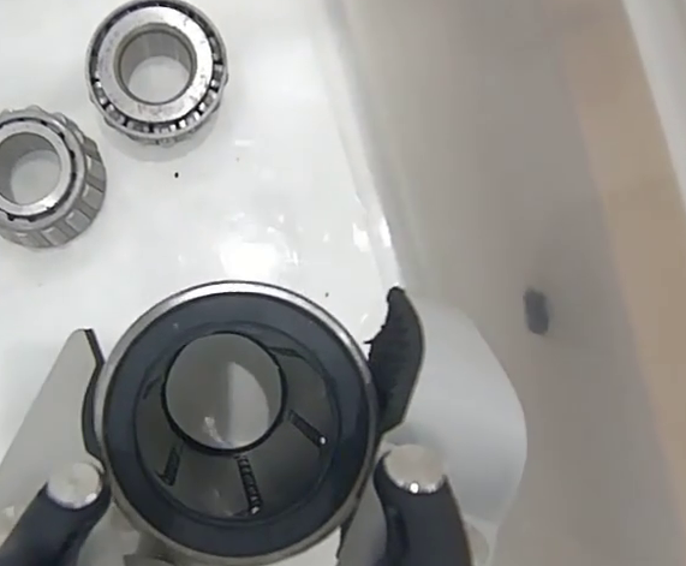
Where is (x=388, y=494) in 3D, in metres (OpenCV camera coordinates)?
(0.006, 0.030, 0.083)

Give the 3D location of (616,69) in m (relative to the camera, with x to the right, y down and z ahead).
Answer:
(0.040, -0.031, 0.095)

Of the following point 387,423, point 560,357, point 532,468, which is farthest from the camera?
point 532,468

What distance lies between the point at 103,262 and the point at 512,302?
0.357 ft

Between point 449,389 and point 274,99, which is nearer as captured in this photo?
point 449,389

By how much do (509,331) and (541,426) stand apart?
0.074 feet

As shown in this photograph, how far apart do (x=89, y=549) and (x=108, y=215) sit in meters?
0.107

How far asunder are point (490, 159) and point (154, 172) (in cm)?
9.1

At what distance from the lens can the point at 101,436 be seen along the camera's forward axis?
0.299ft

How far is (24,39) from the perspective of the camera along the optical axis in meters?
0.159

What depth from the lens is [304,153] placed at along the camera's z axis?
17.2 cm

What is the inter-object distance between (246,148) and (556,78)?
8.8 centimetres

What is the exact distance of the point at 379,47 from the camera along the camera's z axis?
16.8 centimetres

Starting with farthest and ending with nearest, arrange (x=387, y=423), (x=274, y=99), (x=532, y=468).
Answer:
1. (x=274, y=99)
2. (x=532, y=468)
3. (x=387, y=423)

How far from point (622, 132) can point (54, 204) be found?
0.414 ft

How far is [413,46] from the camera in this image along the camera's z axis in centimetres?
15.2

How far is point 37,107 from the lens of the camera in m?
0.147

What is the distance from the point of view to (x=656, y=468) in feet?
0.352

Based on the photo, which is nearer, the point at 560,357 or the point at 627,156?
the point at 627,156

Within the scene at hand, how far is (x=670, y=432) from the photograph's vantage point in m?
0.102

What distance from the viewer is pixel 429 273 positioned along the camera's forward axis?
171mm

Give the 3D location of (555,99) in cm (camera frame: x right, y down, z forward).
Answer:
(3.6, -3.2, 11.0)

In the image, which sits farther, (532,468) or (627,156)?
(532,468)
